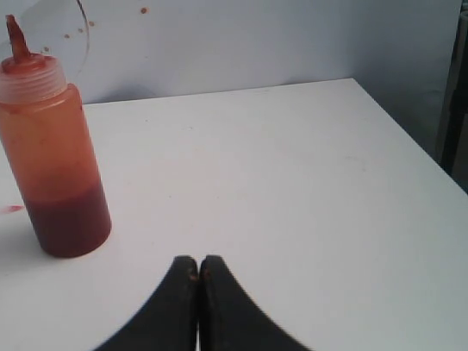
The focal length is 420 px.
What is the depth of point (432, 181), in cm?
45.0
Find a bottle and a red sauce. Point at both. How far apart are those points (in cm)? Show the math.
Bottle: at (35, 109), depth: about 31.8 cm
Red sauce: at (72, 226), depth: about 38.1 cm
Offset across the image: about 9.3 cm
Depth offset = 38.1 - 31.8 = 6.3 cm
Distance = sqrt(offset across the image^2 + depth offset^2) = sqrt(9.3^2 + 6.3^2) = 11.2 cm
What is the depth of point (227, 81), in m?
0.706
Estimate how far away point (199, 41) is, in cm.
66.9
